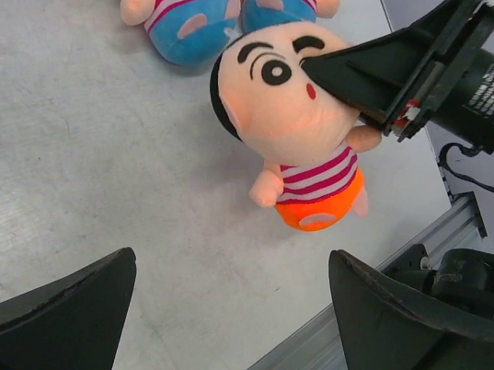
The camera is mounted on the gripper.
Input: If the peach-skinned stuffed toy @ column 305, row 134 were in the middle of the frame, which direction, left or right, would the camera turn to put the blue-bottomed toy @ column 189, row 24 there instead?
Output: left
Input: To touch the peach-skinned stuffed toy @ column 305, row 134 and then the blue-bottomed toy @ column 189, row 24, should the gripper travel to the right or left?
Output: left
